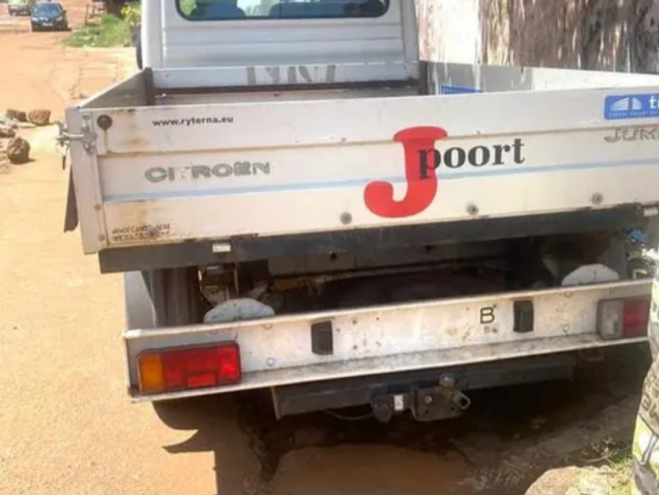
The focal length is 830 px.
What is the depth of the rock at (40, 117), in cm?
1440.6
